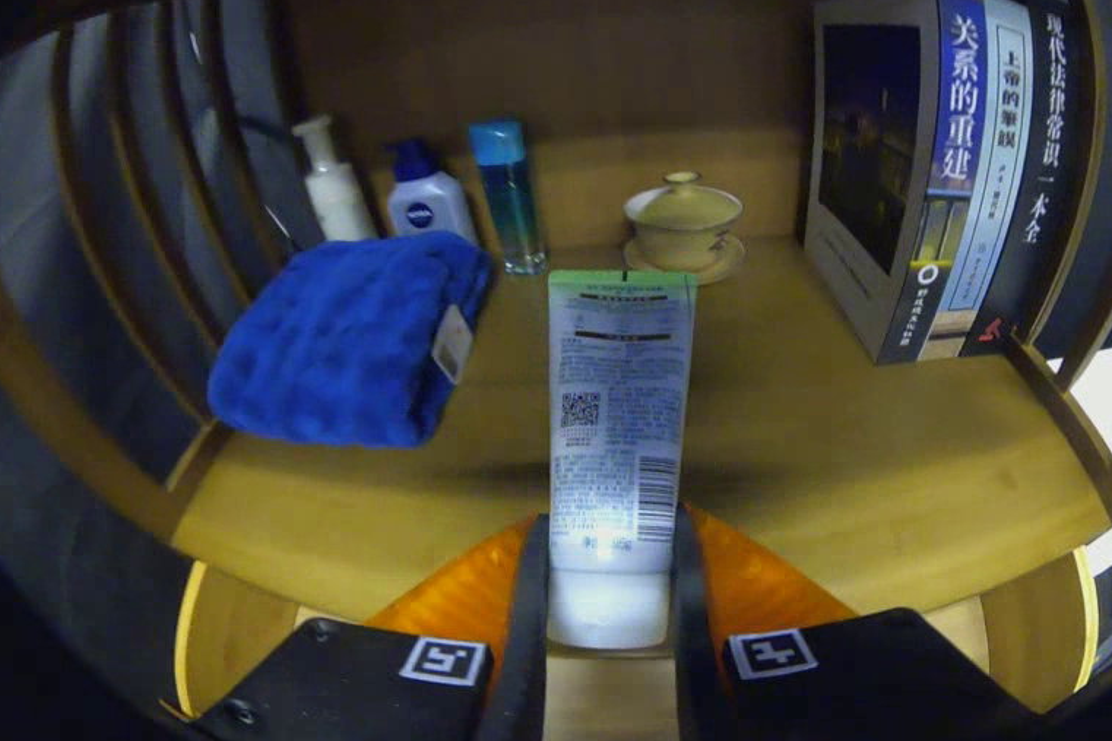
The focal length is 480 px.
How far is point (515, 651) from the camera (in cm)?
6.8
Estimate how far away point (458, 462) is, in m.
0.243
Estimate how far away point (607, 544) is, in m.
0.113
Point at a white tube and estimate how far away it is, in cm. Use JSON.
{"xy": [620, 312], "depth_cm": 12.1}
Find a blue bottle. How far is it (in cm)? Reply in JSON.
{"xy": [497, 136], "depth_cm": 33.2}
